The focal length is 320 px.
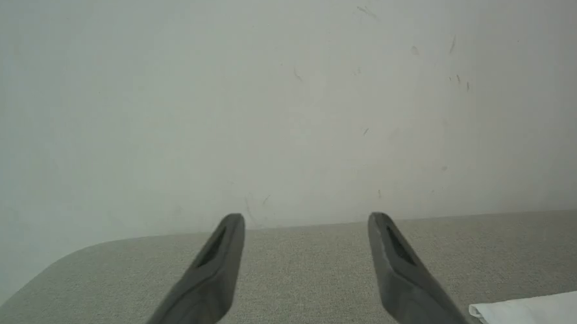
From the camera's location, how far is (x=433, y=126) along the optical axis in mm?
566

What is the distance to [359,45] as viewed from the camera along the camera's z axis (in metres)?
0.526

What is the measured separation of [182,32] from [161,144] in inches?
7.88

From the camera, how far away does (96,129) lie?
605 mm

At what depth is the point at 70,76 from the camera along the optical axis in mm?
571

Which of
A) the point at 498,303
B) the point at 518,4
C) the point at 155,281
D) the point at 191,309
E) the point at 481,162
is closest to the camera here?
the point at 191,309

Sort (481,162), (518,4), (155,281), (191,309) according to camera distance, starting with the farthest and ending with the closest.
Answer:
1. (481,162)
2. (518,4)
3. (155,281)
4. (191,309)

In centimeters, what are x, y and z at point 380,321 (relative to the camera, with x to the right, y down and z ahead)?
(8.3, 14.7, 27.9)

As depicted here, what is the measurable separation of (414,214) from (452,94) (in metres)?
0.246

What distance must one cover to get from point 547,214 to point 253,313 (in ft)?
1.478

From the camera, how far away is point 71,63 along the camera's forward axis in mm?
564

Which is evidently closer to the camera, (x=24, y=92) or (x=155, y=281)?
(x=155, y=281)

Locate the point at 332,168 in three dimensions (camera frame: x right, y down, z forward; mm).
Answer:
(83, 14, 607)

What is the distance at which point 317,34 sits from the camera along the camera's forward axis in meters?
0.524

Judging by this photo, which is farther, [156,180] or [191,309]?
[156,180]

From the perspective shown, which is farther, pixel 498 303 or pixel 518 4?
pixel 518 4

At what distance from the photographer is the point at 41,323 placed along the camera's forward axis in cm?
34.7

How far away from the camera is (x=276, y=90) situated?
560mm

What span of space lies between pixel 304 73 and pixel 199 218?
0.355 m

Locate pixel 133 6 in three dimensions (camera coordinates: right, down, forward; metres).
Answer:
(-0.243, -0.243, 0.526)

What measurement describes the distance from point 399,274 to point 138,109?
0.601 m

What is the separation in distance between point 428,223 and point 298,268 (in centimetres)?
21.0

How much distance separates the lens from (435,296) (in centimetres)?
6.6
